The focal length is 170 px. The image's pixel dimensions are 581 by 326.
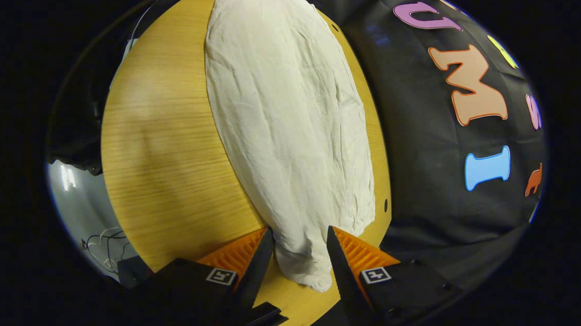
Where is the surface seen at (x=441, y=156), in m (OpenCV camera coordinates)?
(0.644, -0.028, 0.498)

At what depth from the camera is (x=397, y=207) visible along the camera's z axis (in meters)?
0.726

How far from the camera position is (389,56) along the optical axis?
0.494 meters

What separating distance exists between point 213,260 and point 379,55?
887mm

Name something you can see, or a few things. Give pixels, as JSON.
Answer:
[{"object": "trousers", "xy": [292, 124]}]

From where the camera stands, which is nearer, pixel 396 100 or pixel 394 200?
pixel 396 100

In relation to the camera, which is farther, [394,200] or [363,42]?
[394,200]

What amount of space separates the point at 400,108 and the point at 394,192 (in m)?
0.468

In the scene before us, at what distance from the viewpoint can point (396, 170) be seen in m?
0.683

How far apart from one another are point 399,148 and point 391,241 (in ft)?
2.065

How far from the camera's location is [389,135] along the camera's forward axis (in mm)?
662

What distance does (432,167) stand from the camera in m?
0.541

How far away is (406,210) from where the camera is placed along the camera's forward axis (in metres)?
0.689

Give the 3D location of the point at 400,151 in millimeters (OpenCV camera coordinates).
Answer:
(499, -57, 644)

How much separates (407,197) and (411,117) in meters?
0.443

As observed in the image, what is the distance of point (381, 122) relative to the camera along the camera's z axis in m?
0.674

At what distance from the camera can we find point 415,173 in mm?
612
